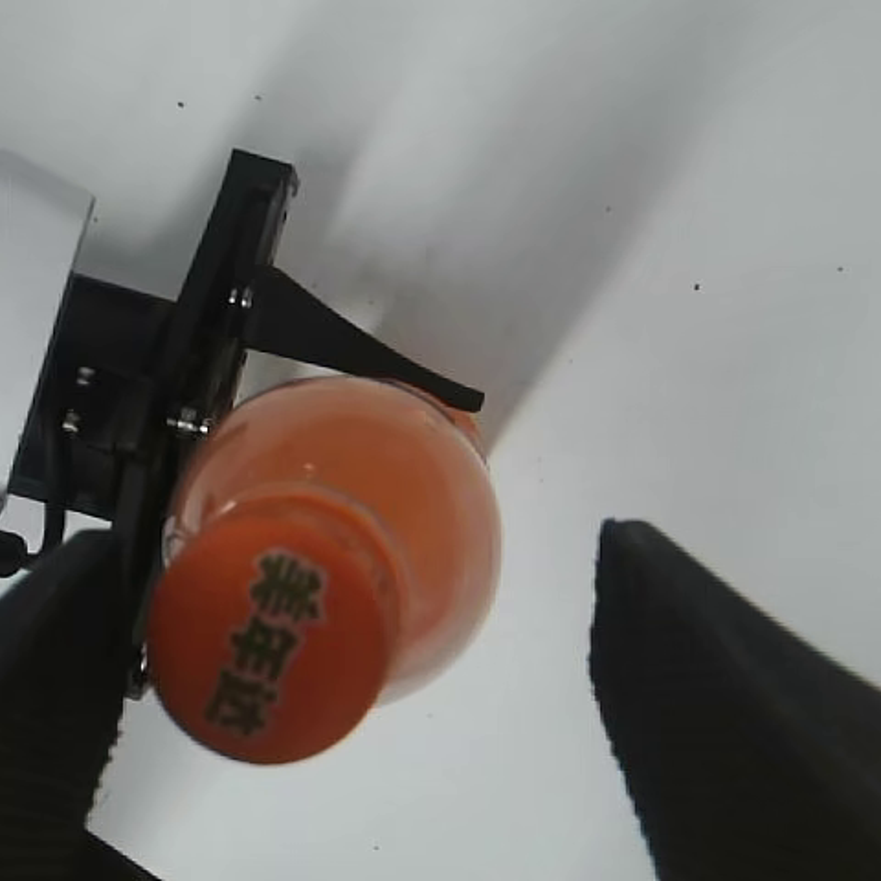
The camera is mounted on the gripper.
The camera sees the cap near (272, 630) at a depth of 100 millimetres.
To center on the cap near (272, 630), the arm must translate left.
